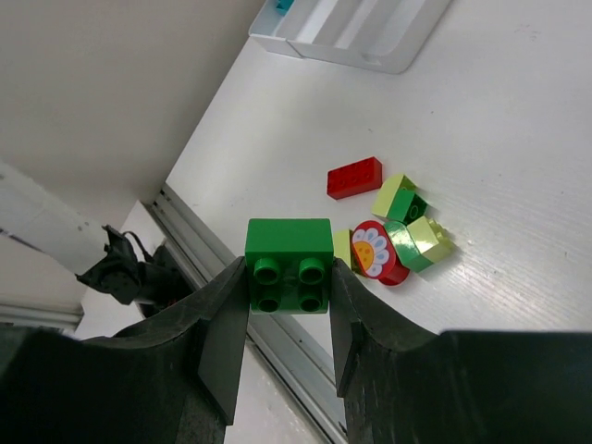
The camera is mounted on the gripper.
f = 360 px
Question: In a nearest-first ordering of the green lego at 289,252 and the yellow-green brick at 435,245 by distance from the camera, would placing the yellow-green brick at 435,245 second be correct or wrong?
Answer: Correct.

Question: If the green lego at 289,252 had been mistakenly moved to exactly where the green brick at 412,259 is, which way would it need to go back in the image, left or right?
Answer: Left.

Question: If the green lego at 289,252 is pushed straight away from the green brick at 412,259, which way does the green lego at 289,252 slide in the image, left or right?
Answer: Left.

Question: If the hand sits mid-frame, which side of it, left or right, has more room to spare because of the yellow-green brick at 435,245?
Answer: Left.

